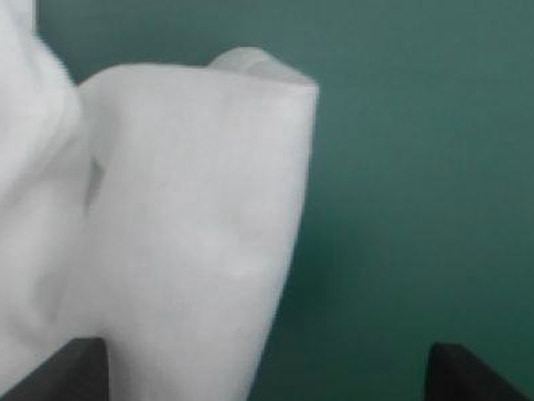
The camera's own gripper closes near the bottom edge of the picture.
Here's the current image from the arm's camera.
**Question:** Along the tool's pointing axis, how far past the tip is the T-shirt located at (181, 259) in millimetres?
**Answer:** 14

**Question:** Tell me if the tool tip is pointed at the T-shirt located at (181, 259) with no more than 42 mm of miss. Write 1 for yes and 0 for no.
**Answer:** 1

